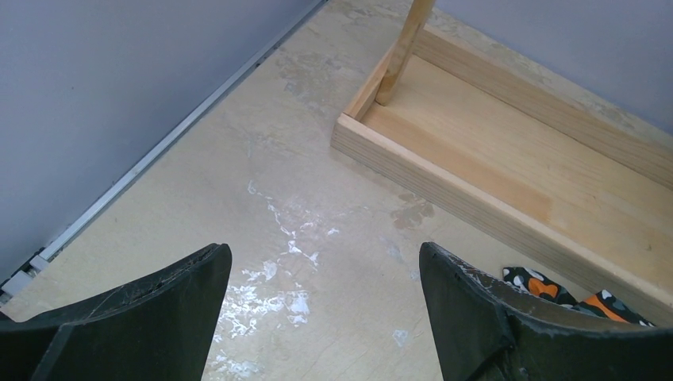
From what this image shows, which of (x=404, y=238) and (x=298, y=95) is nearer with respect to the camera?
(x=404, y=238)

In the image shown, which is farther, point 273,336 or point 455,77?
point 455,77

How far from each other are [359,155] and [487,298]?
349 millimetres

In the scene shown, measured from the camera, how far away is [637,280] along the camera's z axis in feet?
1.210

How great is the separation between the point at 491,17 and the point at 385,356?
557 millimetres

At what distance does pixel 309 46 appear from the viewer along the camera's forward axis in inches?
20.20

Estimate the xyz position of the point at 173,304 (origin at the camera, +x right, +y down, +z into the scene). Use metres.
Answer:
(-0.048, 0.032, 0.098)

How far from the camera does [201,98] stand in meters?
0.476

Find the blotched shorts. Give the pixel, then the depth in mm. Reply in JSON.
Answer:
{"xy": [548, 286], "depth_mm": 376}

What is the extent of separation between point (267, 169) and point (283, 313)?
16.8cm

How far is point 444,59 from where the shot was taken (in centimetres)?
51.5

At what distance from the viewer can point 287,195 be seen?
40.3 centimetres

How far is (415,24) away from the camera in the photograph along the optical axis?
0.365m

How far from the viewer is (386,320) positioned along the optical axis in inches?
14.17

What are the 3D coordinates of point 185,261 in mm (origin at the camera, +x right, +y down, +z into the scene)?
(-53, 23, 116)

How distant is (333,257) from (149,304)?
30.0 centimetres

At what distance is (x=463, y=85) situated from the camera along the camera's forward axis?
0.522 metres

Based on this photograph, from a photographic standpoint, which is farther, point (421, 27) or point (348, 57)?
point (348, 57)
